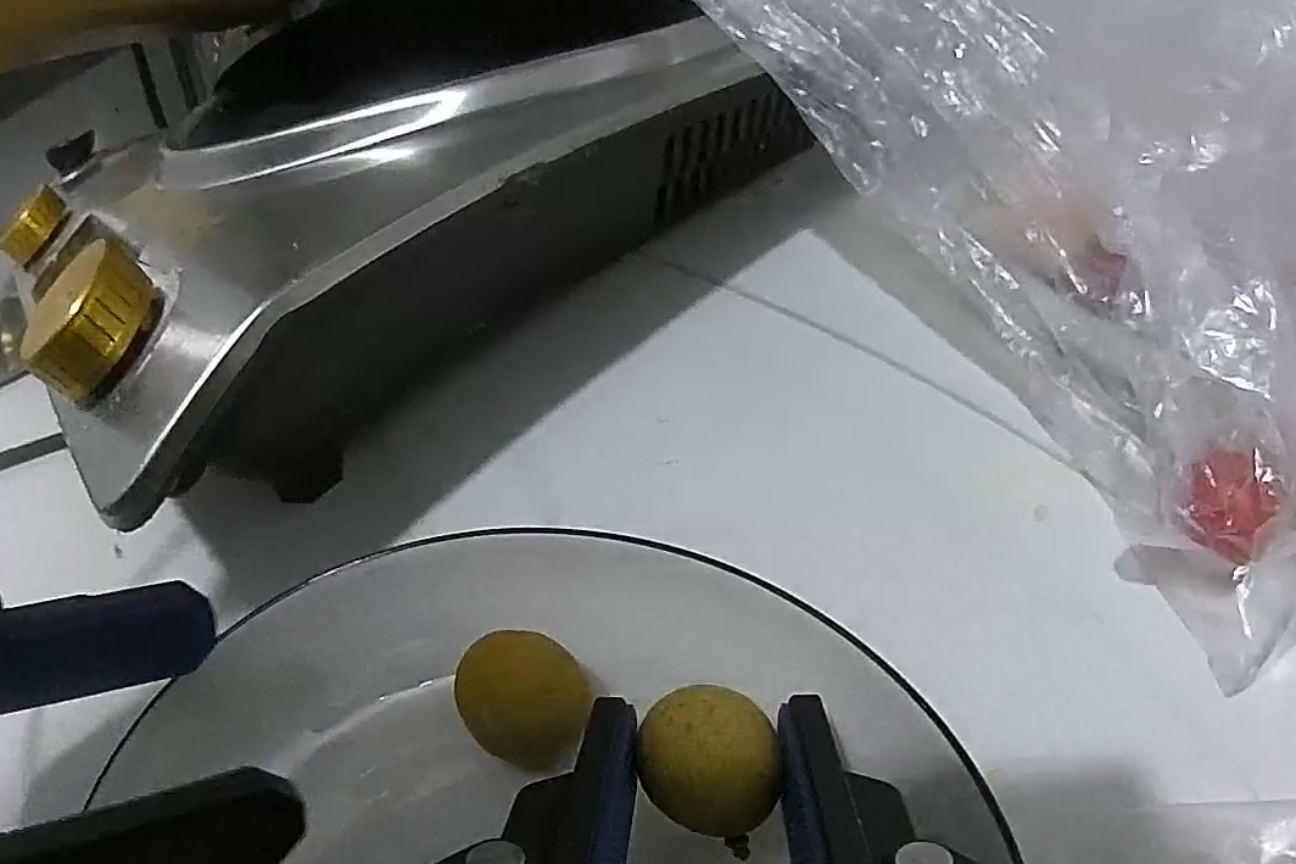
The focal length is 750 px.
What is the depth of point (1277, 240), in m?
0.126
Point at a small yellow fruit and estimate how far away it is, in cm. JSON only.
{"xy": [707, 761], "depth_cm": 10.7}
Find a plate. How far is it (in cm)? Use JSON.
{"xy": [911, 700], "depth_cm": 11.5}
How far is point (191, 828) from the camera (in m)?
0.078
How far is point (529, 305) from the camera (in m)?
0.243
